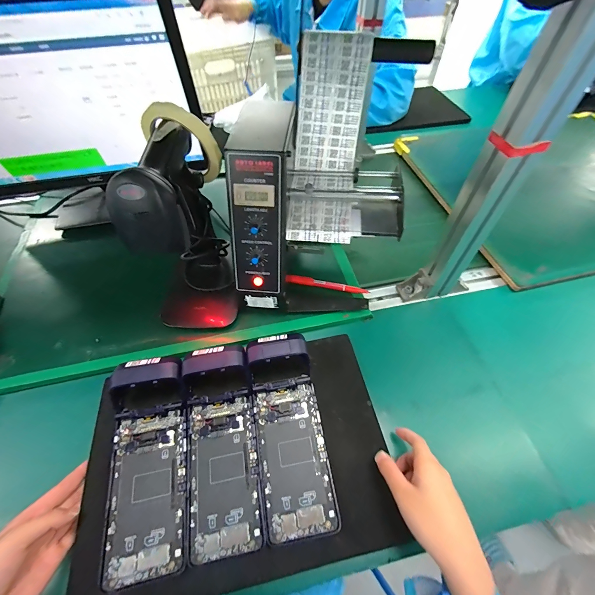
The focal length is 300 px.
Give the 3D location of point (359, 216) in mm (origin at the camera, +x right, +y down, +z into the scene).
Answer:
(81, -106, 387)

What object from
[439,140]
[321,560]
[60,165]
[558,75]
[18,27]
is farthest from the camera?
[439,140]

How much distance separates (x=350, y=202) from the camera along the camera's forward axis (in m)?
0.39

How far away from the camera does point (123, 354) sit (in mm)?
424

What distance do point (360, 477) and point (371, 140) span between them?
2.583 feet

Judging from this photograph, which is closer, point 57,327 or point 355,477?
point 355,477

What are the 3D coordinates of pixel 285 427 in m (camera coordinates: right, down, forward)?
(-0.015, 0.160, 0.365)

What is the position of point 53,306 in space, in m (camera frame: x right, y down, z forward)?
(-0.402, 0.014, 0.489)

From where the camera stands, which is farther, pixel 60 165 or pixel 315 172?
pixel 60 165

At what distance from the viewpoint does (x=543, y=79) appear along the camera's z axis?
25.1 centimetres

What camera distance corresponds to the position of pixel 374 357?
0.44 metres

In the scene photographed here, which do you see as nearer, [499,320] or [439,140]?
[499,320]

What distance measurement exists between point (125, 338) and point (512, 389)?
1.835ft

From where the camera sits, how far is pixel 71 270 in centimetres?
53.3

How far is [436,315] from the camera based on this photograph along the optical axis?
1.580 feet

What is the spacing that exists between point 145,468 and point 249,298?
0.785 feet

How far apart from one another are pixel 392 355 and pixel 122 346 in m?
0.40

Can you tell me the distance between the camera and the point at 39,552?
28.1 cm

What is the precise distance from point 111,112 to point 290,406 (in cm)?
52.0

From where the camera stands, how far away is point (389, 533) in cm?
31.9

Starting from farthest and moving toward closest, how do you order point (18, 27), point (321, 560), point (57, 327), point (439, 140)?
point (439, 140)
point (57, 327)
point (18, 27)
point (321, 560)

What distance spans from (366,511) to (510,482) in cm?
17.1

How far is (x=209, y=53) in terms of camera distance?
1.06 meters
